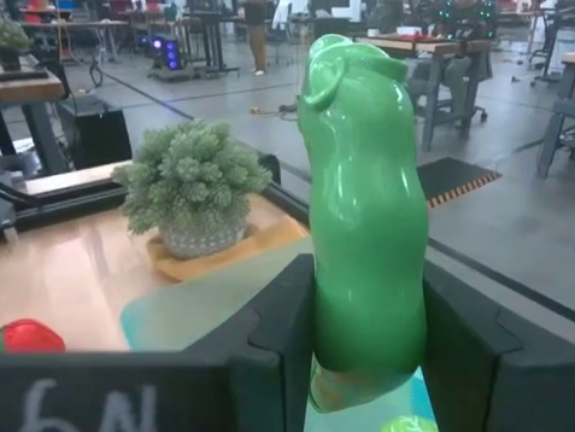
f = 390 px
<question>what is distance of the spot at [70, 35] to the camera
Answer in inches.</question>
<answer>204.1 in.</answer>
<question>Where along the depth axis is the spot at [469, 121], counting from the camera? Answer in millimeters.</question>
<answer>3922 mm.</answer>
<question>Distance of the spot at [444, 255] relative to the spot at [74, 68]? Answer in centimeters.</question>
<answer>525.4 cm.</answer>
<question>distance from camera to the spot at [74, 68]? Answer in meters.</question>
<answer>5.234 m.</answer>
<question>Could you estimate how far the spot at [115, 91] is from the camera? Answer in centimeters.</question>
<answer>524.2 cm.</answer>
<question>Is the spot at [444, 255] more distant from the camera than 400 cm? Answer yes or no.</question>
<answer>No.</answer>
